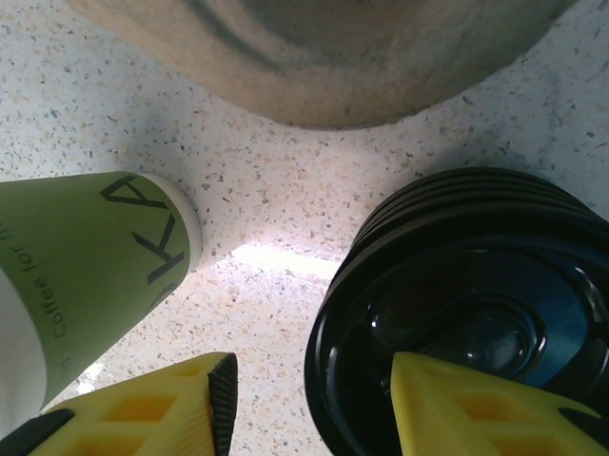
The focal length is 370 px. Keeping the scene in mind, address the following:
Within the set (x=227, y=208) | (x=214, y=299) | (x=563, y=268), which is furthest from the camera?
(x=214, y=299)

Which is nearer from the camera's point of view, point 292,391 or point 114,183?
point 114,183

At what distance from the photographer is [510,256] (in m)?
0.09

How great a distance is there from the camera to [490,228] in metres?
0.08

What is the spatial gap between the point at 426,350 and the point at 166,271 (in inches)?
4.41

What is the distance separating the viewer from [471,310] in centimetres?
9.3

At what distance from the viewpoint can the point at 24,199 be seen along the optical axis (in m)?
0.12

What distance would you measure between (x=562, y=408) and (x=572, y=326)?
3.7 cm

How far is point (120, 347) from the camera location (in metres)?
0.24

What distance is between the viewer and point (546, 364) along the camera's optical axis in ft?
0.31

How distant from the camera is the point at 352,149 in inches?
5.91

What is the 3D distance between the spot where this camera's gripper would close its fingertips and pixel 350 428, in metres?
0.02

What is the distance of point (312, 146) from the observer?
155 mm

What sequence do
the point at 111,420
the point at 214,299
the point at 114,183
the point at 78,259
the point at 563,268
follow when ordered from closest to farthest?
1. the point at 111,420
2. the point at 563,268
3. the point at 78,259
4. the point at 114,183
5. the point at 214,299

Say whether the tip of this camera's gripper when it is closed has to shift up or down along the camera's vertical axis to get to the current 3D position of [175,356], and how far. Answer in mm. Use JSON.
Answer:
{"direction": "down", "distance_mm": 42}

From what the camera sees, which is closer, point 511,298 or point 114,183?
point 511,298

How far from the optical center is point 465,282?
91 millimetres

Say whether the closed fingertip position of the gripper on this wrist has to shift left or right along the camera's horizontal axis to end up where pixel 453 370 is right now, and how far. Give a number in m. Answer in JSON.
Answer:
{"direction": "right", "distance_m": 0.029}

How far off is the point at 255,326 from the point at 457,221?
0.462 feet

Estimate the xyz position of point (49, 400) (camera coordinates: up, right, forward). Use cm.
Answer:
(-5.2, -7.9, 11.4)

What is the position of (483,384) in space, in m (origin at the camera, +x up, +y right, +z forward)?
(-0.029, 0.034, 0.071)

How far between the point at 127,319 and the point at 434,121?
13.7cm

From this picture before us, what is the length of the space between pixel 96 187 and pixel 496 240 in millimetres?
140

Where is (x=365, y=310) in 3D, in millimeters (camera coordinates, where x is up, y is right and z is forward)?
(-20, 15, 94)

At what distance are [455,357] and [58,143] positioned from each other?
0.725 ft

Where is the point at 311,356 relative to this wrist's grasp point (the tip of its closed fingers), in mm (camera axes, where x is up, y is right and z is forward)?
(2, 0, 4)

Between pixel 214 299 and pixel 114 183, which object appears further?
pixel 214 299
